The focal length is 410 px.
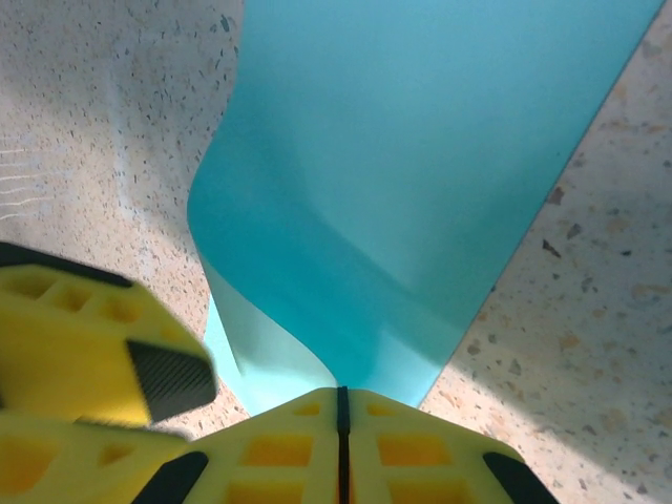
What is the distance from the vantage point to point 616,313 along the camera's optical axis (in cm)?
7.5

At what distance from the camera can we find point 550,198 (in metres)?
0.08

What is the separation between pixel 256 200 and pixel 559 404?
0.10 meters

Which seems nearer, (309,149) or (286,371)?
(309,149)

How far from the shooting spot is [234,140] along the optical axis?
0.13 metres

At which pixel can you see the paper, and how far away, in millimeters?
(420, 158), 92 millimeters

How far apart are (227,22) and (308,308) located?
0.09 meters

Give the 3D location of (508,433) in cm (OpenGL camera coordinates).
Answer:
(4.1, -4.2, -9.7)

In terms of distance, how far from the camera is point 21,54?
245mm

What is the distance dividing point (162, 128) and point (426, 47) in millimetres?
117

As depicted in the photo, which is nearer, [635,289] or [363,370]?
[635,289]

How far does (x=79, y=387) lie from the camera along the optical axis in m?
0.10

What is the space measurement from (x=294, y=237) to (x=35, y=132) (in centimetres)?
25.0

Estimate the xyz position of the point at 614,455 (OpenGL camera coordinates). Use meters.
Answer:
(0.056, -0.040, -0.082)

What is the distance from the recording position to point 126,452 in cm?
7.8

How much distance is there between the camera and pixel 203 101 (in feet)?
0.46

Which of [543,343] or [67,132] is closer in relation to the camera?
[543,343]

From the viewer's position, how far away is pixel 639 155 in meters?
0.07
